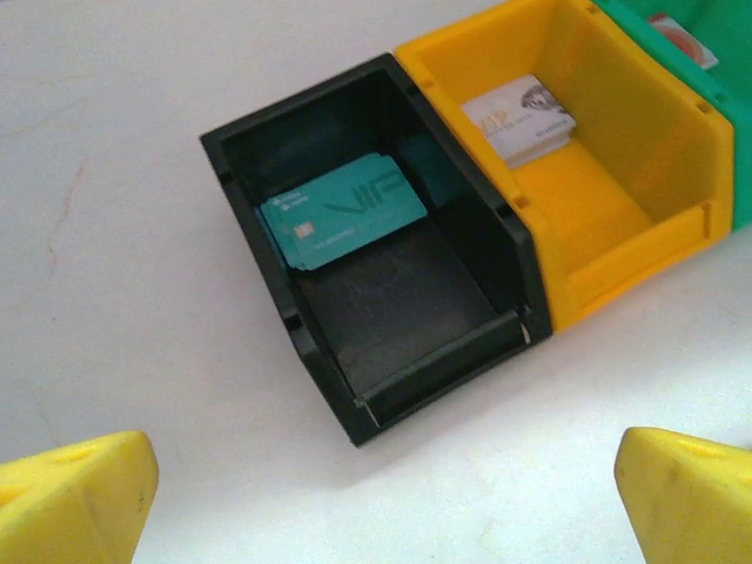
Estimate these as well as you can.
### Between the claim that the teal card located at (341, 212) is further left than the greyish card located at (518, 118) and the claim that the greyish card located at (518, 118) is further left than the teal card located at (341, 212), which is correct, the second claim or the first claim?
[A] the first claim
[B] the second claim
A

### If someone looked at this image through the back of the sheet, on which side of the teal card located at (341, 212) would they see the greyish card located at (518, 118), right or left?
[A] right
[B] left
B

